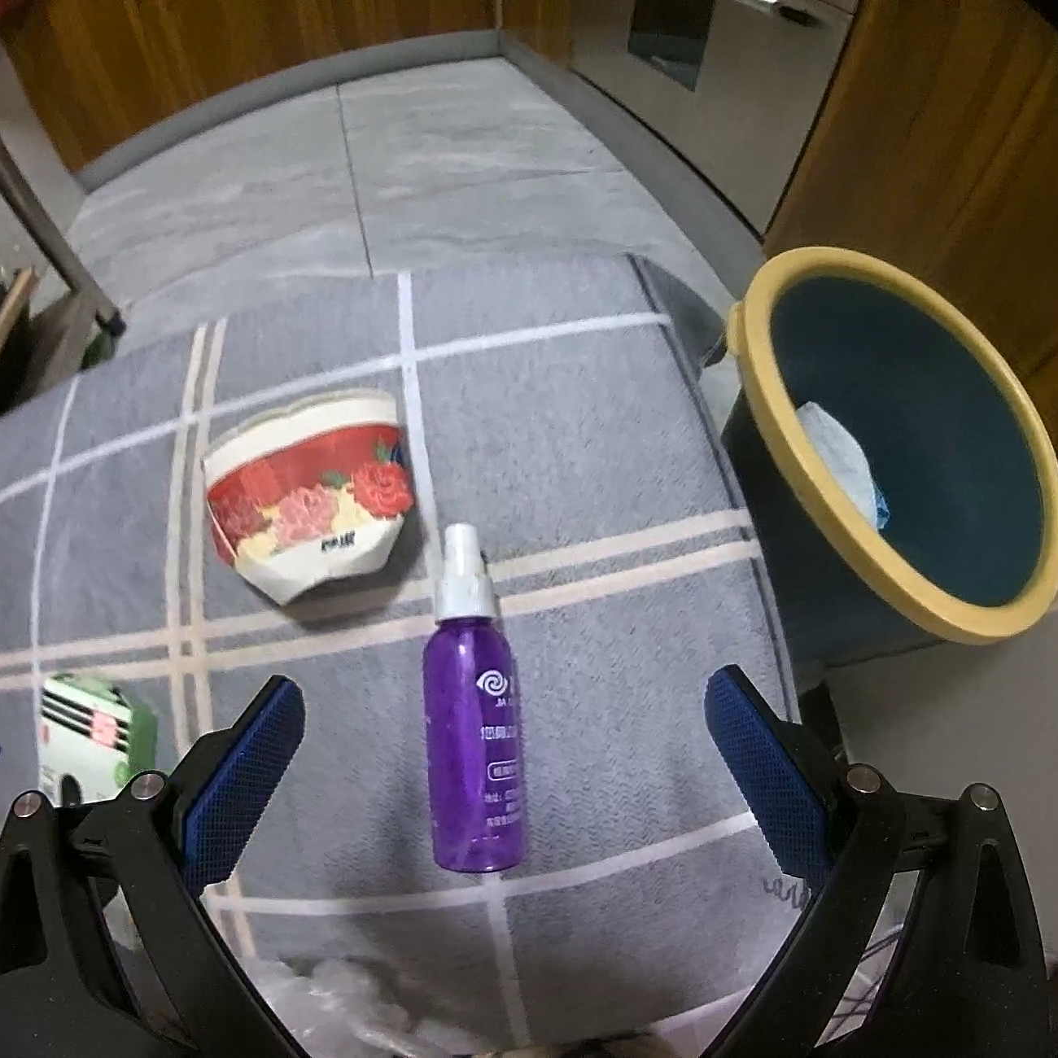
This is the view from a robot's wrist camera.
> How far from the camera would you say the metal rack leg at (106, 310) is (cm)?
50.4 cm
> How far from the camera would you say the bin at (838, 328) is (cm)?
28.3 cm
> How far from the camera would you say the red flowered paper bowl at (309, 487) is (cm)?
18.5 cm
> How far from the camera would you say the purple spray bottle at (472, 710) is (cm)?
15.7 cm
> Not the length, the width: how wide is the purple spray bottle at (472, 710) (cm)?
3.1 cm
